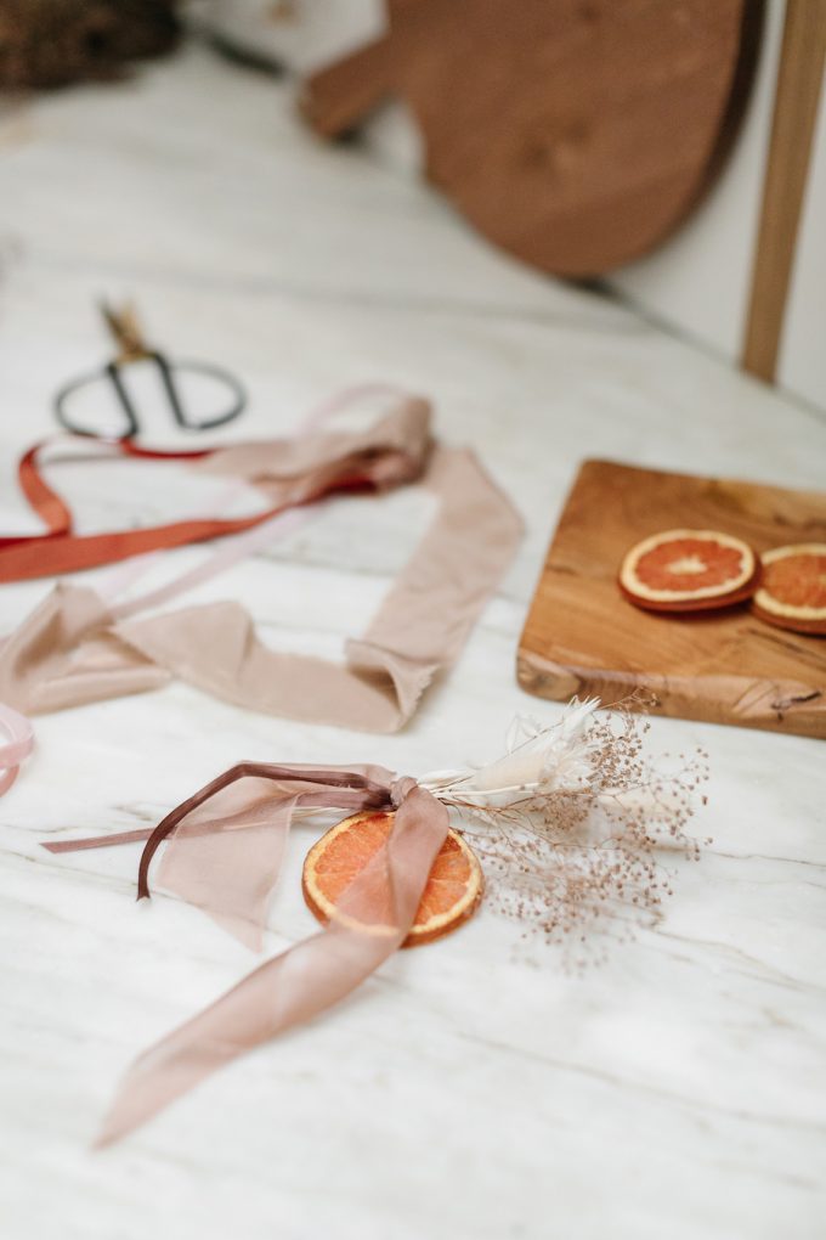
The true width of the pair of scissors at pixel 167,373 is 9.5 cm.
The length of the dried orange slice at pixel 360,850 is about 6.6 cm.
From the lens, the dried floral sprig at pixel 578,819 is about 67.3 cm away.
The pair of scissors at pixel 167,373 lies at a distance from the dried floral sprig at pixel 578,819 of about 38.2 cm.
